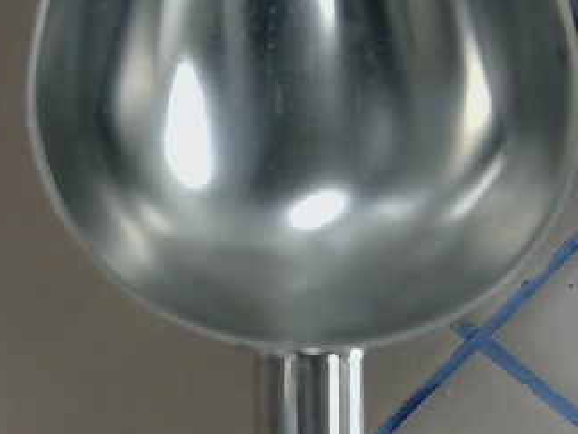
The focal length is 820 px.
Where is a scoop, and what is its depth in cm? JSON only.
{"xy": [307, 66], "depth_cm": 11.9}
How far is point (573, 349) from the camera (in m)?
0.49
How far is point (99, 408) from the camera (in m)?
0.43
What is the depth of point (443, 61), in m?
0.12
